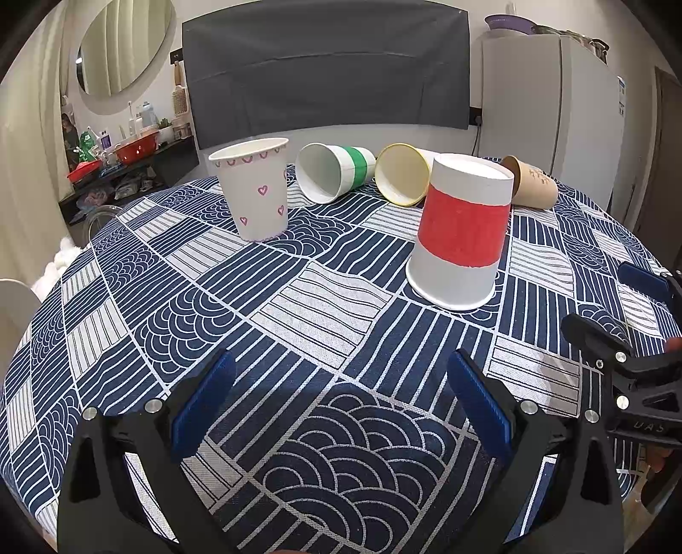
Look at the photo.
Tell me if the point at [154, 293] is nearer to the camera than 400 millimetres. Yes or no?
yes
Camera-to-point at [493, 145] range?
approx. 873 millimetres
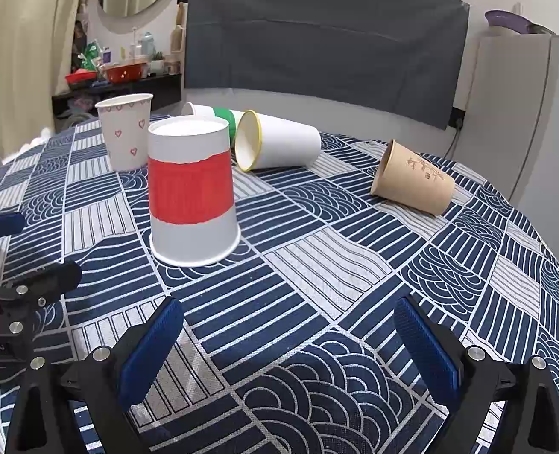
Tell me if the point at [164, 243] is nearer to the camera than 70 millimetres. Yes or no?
no
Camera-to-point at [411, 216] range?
approx. 265 millimetres
